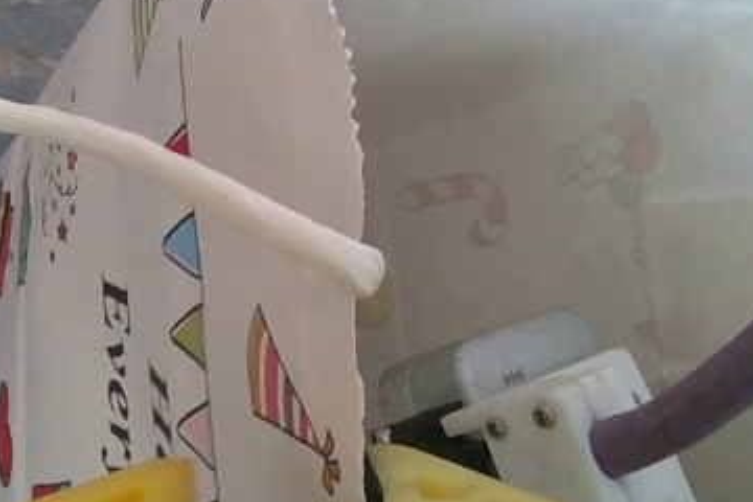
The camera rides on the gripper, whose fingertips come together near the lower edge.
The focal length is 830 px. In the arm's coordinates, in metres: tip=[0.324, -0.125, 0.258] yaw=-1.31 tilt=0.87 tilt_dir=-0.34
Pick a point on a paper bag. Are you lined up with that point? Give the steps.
Paper bag: pixel (628, 101)
Going straight down, the gripper lands at: (278, 492)
Error right in the picture: about 0.123 m
Error up in the picture: about 0.078 m
Picture right, in the arm's axes = (cos(yaw), sin(yaw)) = (cos(-1.31), sin(-1.31)) = (0.258, -0.966)
Picture up, in the arm's axes = (-sin(yaw), cos(yaw)) = (0.966, 0.258)
Move = error right * picture right + error up * picture up = 0.123 * (0.258, -0.966) + 0.078 * (0.966, 0.258) = (0.107, -0.099) m
Target = tip + move = (0.324, -0.125) + (0.107, -0.099) = (0.431, -0.224) m
Length of the move = sqrt(0.107^2 + (-0.099)^2) = 0.146 m
Lined up (within 0.02 m)? 0.146 >= 0.02, so no
